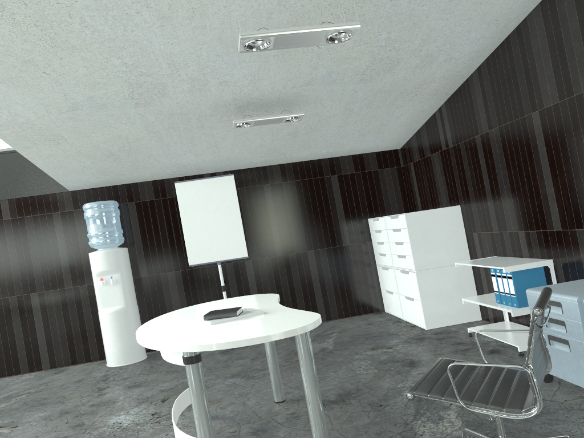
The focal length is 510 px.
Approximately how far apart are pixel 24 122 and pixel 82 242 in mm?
2182

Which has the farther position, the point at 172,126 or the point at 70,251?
the point at 70,251

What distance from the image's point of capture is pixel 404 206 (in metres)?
6.37

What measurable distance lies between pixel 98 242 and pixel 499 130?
4.10 metres

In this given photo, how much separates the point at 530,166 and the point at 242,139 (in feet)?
8.78

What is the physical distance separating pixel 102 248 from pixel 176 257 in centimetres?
85

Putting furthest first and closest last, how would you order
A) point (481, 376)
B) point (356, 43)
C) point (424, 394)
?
point (356, 43) → point (481, 376) → point (424, 394)

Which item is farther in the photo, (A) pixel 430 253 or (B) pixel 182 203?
(B) pixel 182 203

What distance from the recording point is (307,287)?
20.2ft

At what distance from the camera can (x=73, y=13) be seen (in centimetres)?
278

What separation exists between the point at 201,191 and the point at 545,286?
367cm

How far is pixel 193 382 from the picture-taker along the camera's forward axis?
227 cm

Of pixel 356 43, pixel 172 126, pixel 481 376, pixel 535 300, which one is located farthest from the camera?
pixel 172 126

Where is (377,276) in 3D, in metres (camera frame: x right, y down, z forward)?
(1.06, 0.72, 6.28)

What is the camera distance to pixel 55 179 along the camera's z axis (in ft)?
17.7

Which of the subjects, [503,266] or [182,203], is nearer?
[503,266]

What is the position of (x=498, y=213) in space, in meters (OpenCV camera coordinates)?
(1.80, -0.05, 4.40)

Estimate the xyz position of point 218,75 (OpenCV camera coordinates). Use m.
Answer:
(-0.54, -1.06, 3.73)

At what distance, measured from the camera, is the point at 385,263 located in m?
5.88

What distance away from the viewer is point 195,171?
592 centimetres

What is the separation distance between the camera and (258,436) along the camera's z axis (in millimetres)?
3011

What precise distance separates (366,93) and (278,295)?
6.88 feet

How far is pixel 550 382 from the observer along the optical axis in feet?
10.3
